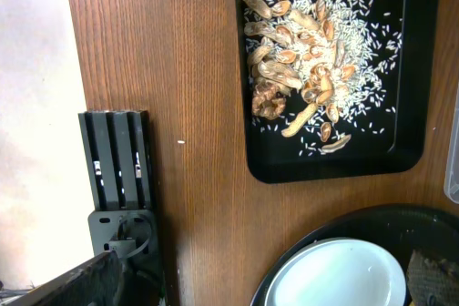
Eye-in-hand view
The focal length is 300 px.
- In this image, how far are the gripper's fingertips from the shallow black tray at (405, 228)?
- 33.7 cm
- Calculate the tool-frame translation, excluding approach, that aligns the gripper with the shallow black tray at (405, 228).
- right 17.7 cm / down 17.0 cm
